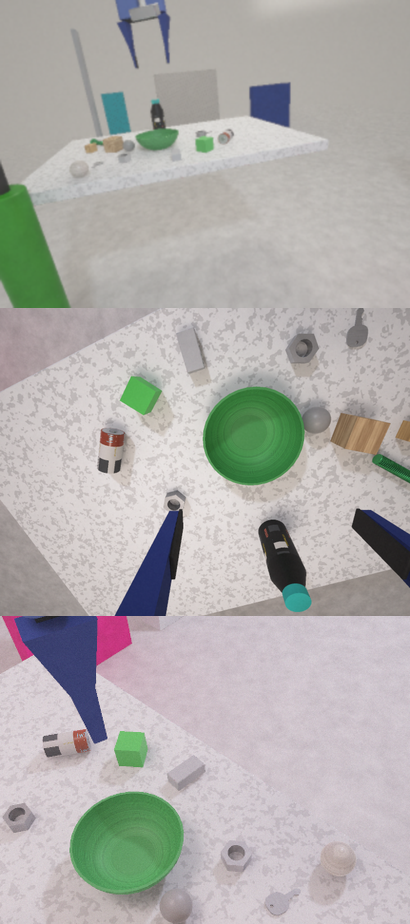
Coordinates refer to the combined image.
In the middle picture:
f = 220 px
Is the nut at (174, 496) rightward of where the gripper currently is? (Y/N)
N
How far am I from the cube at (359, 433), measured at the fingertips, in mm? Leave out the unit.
248
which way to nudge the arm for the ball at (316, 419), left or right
right
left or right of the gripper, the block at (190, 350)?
left
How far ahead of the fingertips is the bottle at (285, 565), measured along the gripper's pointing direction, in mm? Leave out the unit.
130
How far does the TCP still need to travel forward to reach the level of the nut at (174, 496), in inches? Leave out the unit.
8.7
